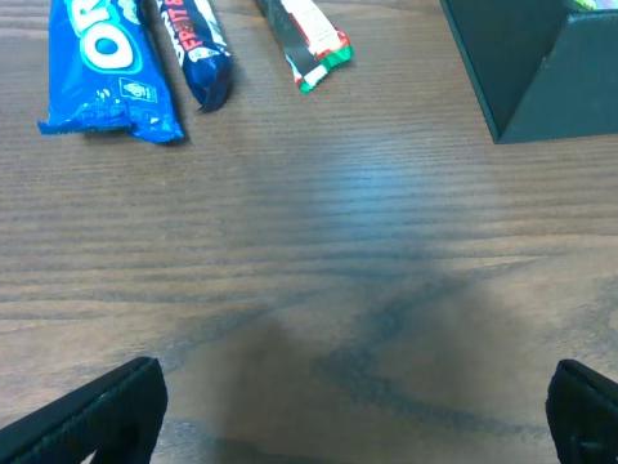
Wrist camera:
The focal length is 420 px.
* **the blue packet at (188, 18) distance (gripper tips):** 212 millimetres
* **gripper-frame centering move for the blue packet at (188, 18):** 87 millimetres to the left / 77 millimetres up
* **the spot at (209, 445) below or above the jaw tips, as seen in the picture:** below
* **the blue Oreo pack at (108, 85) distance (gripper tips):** 184 millimetres
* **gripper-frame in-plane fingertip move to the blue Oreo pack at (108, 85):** 115 millimetres to the left / 48 millimetres up
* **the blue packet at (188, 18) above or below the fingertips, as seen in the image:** above
